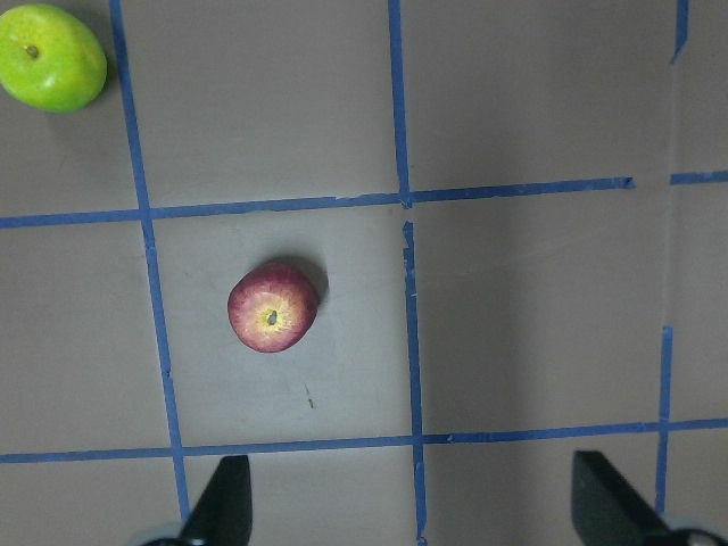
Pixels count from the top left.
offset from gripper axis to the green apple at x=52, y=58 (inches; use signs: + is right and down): [-10.2, -7.7]
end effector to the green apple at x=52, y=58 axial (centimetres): 27.0
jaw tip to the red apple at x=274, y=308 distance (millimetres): 293
